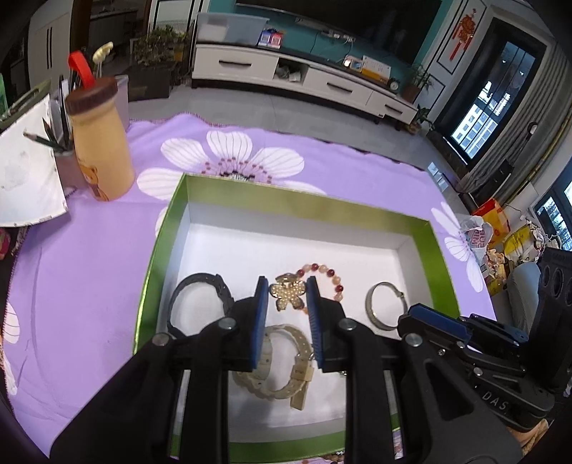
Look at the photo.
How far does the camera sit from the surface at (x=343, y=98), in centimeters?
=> 155.3
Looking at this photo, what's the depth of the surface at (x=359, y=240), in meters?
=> 0.254
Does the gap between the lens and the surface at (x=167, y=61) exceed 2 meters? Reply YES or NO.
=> NO
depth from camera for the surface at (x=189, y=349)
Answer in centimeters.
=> 6.9
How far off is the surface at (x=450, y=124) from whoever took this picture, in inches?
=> 79.5
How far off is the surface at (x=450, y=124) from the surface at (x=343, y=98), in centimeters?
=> 174.9
